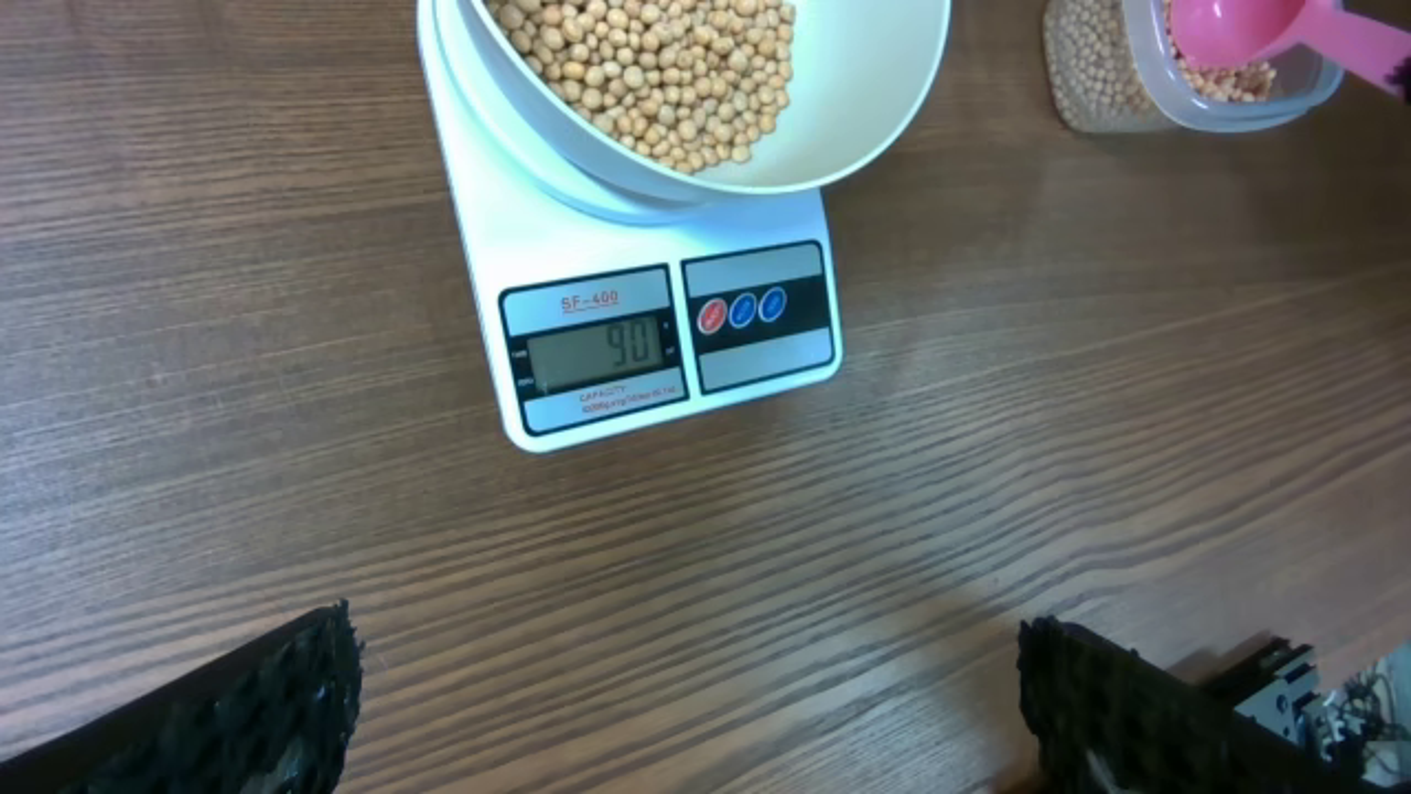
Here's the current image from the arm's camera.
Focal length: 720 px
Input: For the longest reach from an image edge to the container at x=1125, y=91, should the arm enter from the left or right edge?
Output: Left
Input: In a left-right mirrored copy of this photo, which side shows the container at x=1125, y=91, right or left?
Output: Left
